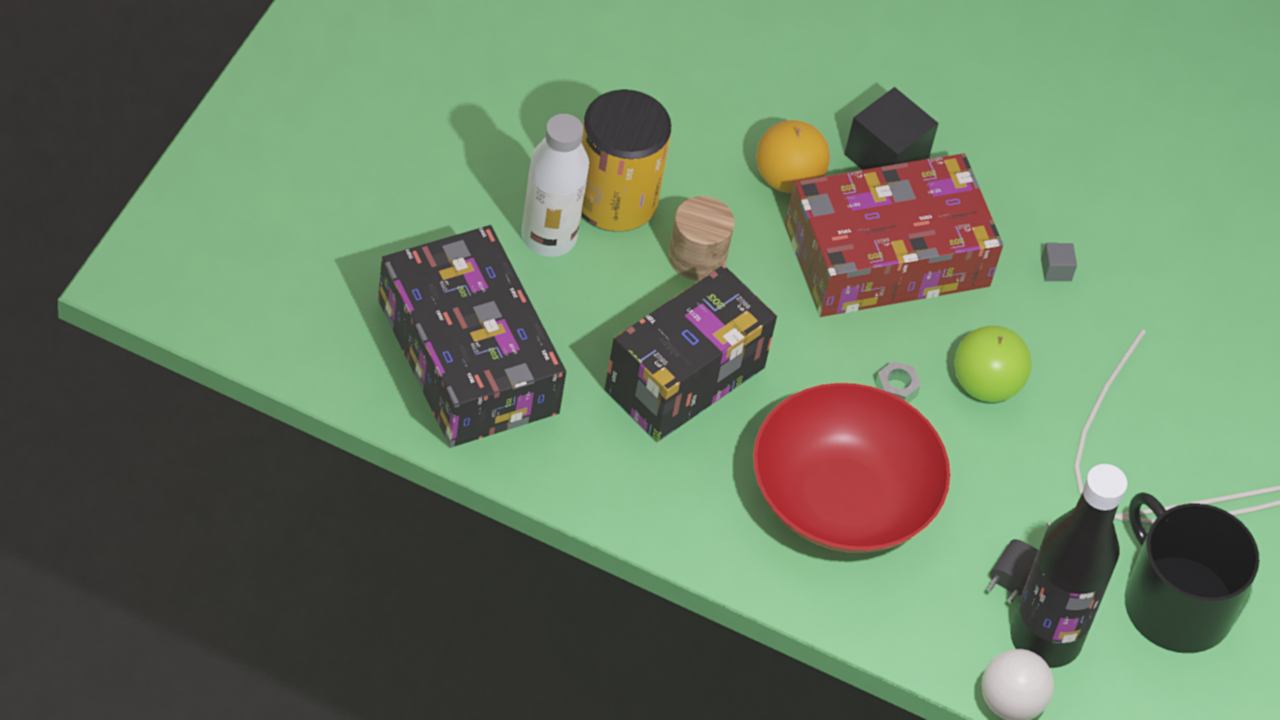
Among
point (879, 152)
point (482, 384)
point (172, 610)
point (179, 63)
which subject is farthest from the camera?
point (179, 63)

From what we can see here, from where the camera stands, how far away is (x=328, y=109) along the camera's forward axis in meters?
3.21

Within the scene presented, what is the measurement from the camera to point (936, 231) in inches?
123.07

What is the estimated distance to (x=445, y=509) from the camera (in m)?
3.75

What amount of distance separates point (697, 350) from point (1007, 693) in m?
0.38

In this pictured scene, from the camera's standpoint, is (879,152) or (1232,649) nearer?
(1232,649)

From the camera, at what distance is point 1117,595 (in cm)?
301.3

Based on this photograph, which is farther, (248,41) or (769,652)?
(769,652)

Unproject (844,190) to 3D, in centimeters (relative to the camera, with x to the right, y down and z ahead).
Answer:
(17.3, -14.4, 314.0)

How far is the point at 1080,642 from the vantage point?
294.8 centimetres

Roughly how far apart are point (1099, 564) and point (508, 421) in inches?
19.93

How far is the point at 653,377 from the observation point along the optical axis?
2992 millimetres

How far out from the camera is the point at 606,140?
3083 mm

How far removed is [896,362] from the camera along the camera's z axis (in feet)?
10.17

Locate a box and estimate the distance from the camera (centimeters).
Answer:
(471, 335), 301.2 centimeters

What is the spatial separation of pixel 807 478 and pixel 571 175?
0.32 meters

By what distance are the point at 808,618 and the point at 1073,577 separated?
0.23 meters

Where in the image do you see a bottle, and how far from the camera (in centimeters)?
(556,188), 306.7 centimeters

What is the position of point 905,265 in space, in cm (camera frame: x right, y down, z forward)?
(22.3, -7.9, 310.9)
